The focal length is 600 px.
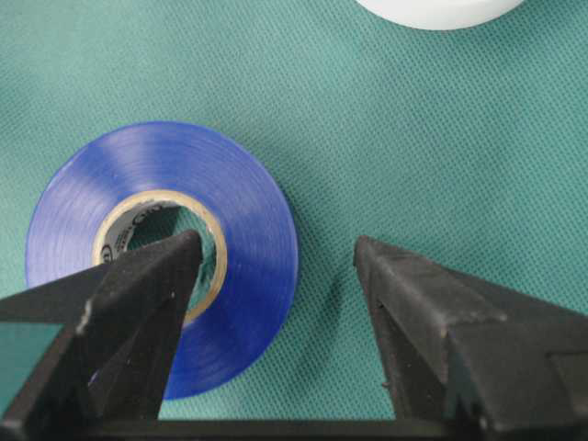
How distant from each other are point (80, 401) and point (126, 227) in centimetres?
8.4

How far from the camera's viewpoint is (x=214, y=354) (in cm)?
15.2

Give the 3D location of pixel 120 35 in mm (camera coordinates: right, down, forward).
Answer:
(-51, -58, 179)

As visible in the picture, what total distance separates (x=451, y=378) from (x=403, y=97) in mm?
98

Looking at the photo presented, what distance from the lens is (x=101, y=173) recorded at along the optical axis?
0.155 metres

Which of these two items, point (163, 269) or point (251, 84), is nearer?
point (163, 269)

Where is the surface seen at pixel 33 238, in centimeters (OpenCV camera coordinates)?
(-6.6, 0.2, 15.4)

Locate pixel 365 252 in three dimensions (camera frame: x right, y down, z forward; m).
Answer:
(0.018, 0.006, 0.147)

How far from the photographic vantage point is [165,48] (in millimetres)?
178

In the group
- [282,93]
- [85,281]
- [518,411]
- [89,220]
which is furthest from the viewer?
[282,93]

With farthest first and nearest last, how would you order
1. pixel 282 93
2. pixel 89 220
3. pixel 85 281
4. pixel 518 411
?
pixel 282 93 > pixel 89 220 > pixel 85 281 > pixel 518 411

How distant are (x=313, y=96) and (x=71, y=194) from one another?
0.073m

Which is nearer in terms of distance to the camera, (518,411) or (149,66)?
(518,411)

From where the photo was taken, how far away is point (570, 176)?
16.8cm

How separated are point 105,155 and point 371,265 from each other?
0.243 feet

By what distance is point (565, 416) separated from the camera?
7.9 cm

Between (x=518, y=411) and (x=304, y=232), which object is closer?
(x=518, y=411)

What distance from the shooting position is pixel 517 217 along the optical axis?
168 mm

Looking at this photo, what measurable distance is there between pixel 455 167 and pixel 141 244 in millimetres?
93

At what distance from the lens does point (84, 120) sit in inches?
7.01

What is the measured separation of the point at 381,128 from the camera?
0.173 metres

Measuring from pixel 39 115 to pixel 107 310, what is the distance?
0.348 feet

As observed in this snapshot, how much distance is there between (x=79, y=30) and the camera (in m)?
0.180
